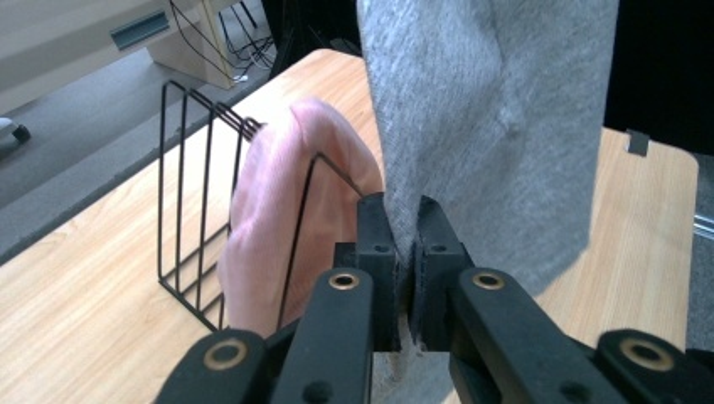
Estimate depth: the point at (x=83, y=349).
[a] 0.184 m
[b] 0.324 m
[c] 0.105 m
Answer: b
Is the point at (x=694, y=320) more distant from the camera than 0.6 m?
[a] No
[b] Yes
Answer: b
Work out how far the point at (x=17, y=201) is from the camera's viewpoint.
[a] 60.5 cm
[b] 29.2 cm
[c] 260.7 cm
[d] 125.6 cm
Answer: d
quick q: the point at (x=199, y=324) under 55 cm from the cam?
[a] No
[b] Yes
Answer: b
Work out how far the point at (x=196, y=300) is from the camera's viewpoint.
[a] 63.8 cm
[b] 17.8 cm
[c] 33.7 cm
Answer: c
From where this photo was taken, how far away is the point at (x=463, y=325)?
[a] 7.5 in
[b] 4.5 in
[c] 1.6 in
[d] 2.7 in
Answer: d
